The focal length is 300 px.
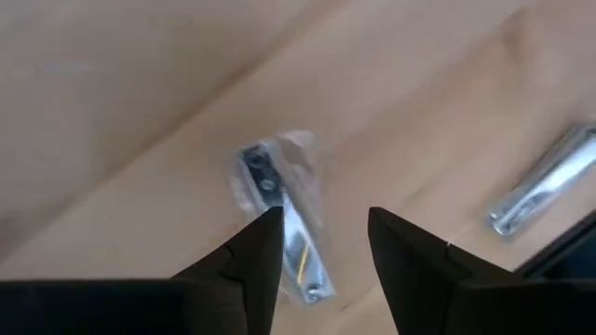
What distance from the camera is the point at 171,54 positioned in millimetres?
105

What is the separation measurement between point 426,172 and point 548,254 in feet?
0.412

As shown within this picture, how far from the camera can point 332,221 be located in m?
0.147

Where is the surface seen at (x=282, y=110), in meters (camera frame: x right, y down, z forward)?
(-0.007, -0.024, 0.121)

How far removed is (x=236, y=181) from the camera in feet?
0.417

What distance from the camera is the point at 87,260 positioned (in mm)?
124

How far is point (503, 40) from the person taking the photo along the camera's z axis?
13.4 cm

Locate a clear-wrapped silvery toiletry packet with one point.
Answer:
[295, 241]

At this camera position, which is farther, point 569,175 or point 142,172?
point 569,175

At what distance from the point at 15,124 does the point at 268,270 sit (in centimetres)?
10.0

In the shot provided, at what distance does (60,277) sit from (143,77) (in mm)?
91

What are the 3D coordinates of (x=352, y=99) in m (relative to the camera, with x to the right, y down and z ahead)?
(0.022, -0.030, 0.127)

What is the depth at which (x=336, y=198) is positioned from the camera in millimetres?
142

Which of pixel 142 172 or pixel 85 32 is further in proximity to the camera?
pixel 142 172

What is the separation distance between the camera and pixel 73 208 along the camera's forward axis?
11.6cm

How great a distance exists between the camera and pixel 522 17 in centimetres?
13.2

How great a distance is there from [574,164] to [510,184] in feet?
0.098

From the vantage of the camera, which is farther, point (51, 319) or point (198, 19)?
point (198, 19)
